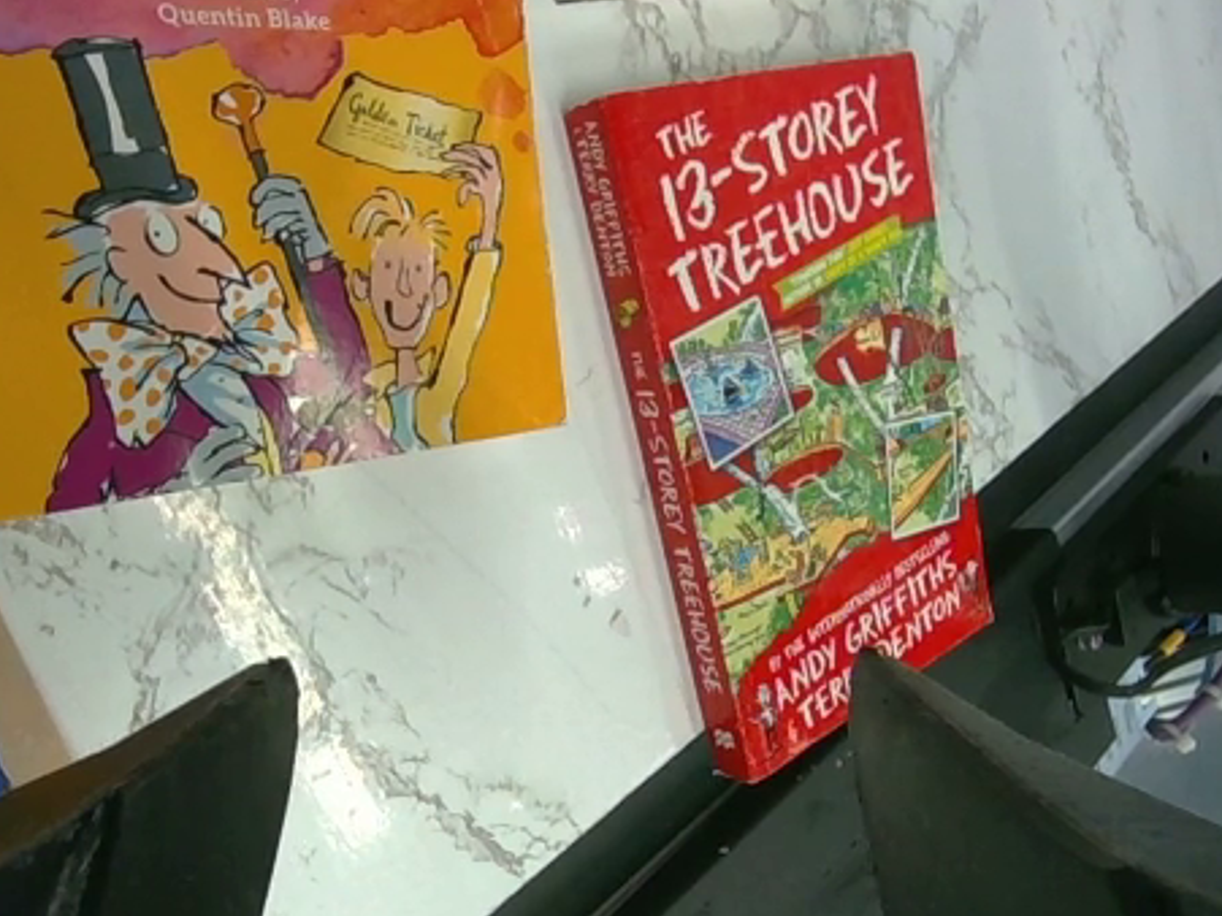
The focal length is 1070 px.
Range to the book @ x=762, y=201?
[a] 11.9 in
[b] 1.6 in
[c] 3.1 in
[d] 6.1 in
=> [a] 11.9 in
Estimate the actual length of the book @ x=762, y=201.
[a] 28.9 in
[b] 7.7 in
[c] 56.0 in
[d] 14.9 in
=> [b] 7.7 in
